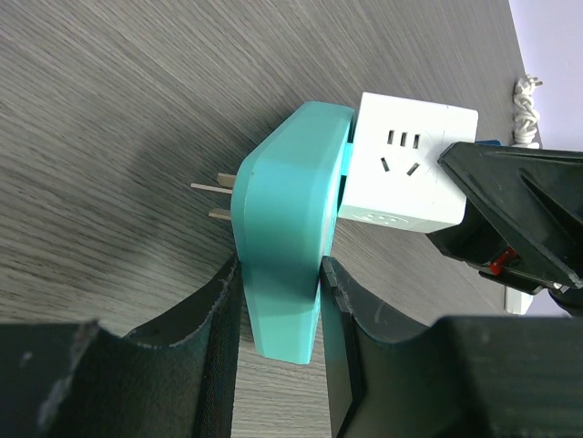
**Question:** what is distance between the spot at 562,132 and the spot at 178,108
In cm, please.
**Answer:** It comes to 85.9 cm.

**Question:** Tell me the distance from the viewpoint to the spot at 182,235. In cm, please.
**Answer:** 17.4 cm or so.

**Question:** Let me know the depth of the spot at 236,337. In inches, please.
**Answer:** 4.7 in or so.

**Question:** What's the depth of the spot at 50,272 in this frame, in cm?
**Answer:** Close to 13.5 cm.

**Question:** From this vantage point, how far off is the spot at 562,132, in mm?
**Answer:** Approximately 745 mm.

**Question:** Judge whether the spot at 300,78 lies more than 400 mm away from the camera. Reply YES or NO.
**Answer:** NO

